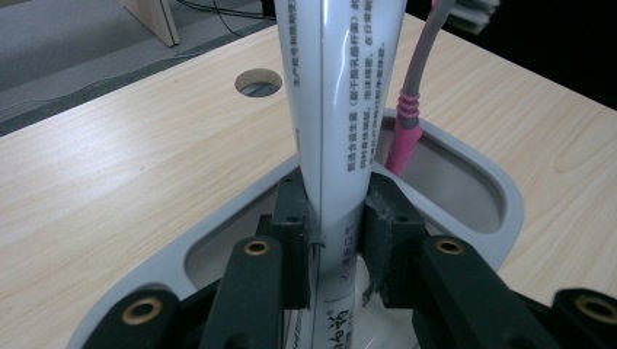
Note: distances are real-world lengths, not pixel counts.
I'd like to know the distance between point (x=301, y=240) and point (x=192, y=247). A rough figure will do.
Answer: 45 millimeters
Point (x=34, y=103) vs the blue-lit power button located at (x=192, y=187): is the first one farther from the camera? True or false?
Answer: can't see any blue-lit power button
Can you tell how far point (x=208, y=42) is from the camera? A rough figure will do.
Answer: 1525 millimeters
Report the depth value at the white holder located at (x=466, y=149). A rough figure will do.
Answer: 129 millimeters
Answer this for the image: the white tube closer to the camera than point (x=168, y=111)? True or false?
Answer: true
